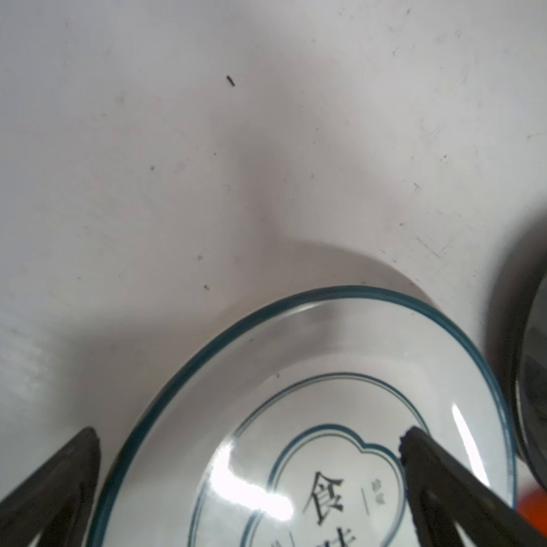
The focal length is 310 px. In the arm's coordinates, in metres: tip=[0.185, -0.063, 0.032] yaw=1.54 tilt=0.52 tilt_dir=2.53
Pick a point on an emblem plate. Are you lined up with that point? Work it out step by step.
Emblem plate: at (310, 379)
Spot straight below the gripper: (229, 413)
Gap right in the picture: about 0.034 m
Gap up in the picture: about 0.008 m
Picture right, in the arm's axes = (cos(yaw), sin(yaw)) = (cos(1.54), sin(1.54)) = (0.031, 1.000)
Picture up, in the arm's axes = (-sin(yaw), cos(yaw)) = (-1.000, 0.031)
Move = gap right * picture right + gap up * picture up = 0.034 * (0.031, 1.000) + 0.008 * (-1.000, 0.031) = (-0.007, 0.034) m
New position = tip + move = (0.185, -0.063) + (-0.007, 0.034) = (0.178, -0.029) m
Length of the move = sqrt((-0.007)^2 + 0.034^2) = 0.035 m
Lined up (within 0.02 m)? 0.035 >= 0.02, so no
